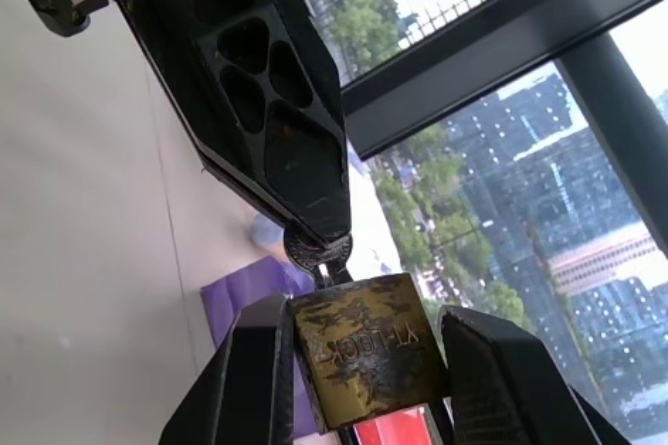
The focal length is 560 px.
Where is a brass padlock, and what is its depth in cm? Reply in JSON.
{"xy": [373, 363], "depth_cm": 9.6}
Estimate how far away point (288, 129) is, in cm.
9.6
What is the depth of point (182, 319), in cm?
32.4
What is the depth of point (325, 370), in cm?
9.6
